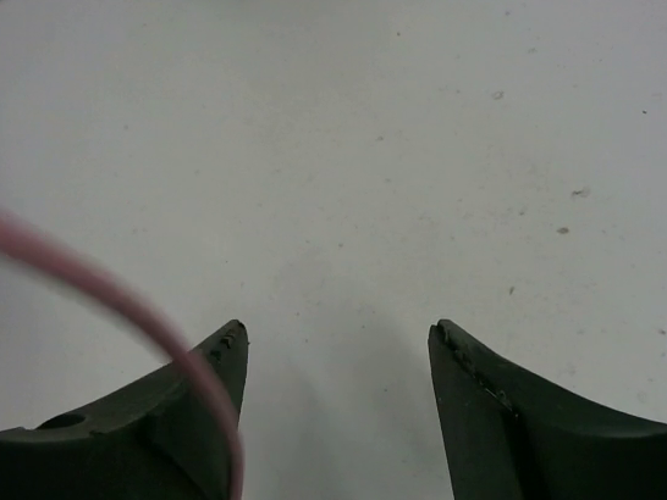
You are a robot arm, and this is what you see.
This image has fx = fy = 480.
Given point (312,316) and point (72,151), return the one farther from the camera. point (72,151)
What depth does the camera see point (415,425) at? 0.233 m
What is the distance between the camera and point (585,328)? 0.238 m
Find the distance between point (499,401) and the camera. 0.084 m
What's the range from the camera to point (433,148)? 0.309 m
